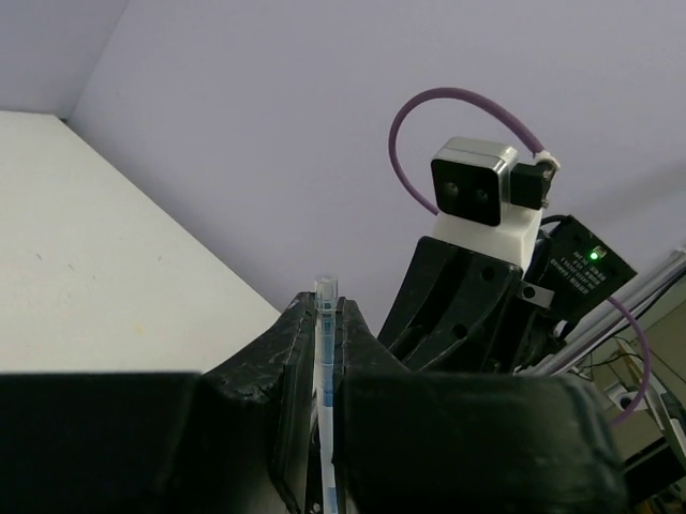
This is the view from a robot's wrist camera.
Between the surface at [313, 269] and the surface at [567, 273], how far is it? My estimate is 578 mm.
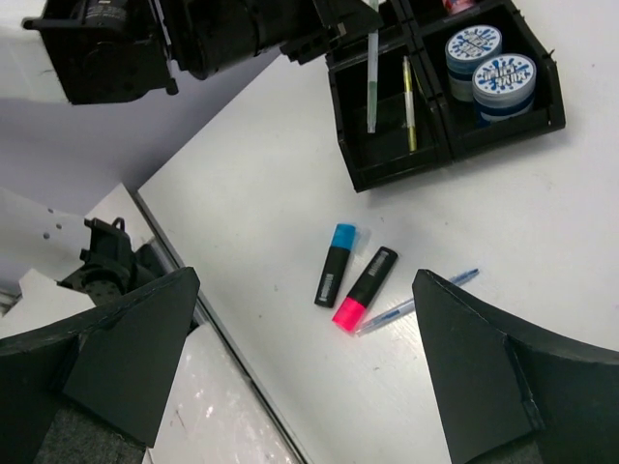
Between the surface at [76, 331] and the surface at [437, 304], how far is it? My estimate is 98 mm.
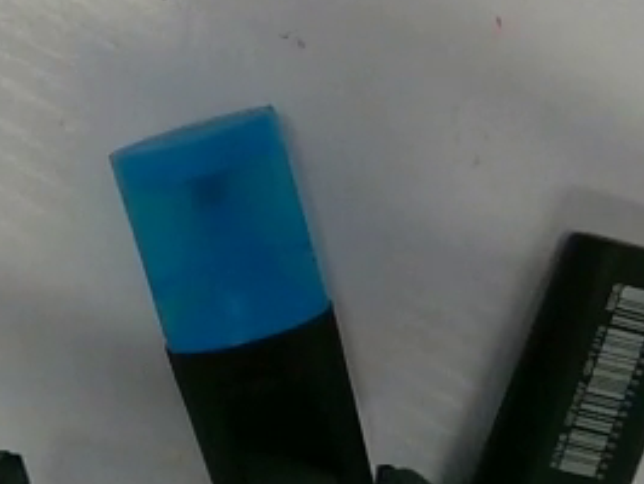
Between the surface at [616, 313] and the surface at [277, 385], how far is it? My estimate is 55 mm.
